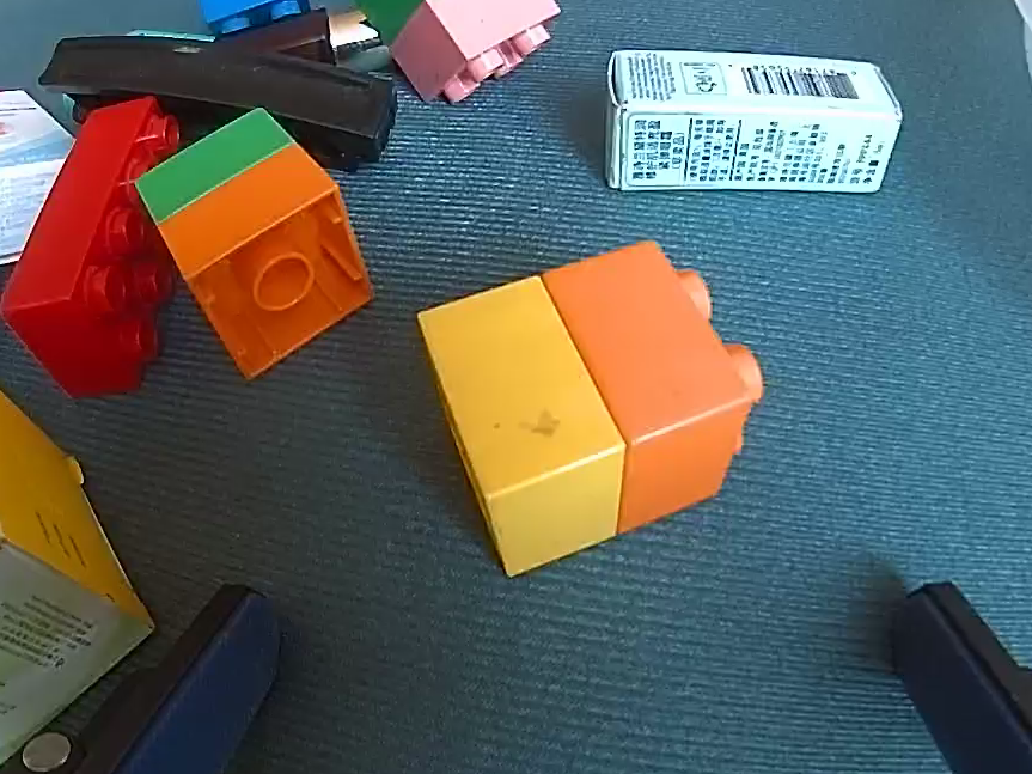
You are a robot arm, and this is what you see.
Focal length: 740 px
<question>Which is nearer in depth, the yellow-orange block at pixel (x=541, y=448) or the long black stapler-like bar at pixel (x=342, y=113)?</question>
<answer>yellow-orange block</answer>
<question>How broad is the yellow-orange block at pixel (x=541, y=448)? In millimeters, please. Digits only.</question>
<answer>19</answer>
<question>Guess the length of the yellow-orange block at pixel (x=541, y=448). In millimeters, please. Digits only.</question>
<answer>40</answer>
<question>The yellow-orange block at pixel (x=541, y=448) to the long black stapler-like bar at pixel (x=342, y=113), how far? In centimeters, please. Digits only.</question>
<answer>9.9</answer>
